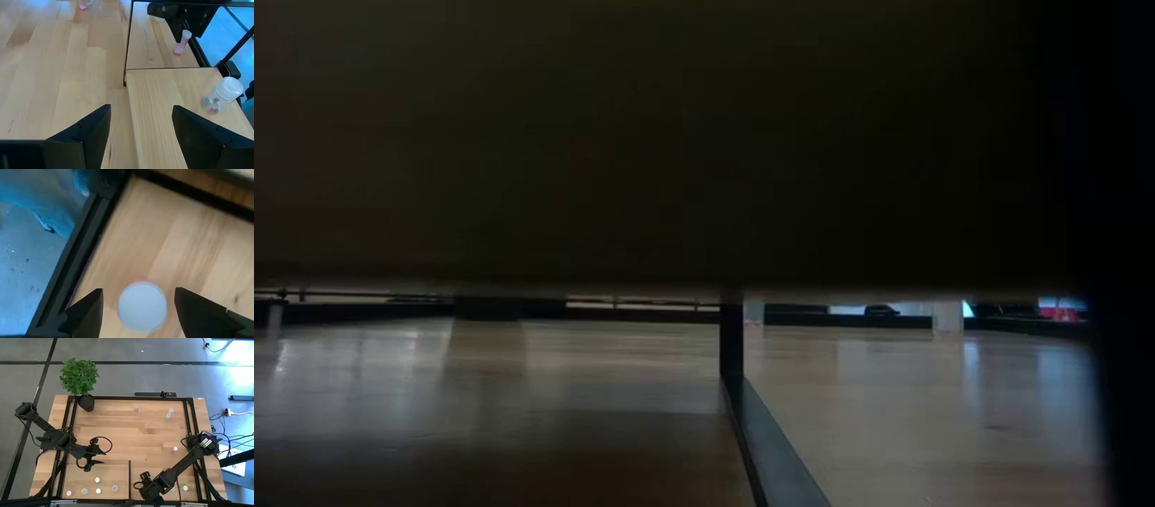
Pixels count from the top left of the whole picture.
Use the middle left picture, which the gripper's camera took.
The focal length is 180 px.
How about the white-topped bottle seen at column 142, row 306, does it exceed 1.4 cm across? Yes
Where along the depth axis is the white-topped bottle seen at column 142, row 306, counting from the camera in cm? Approximately 9.2 cm
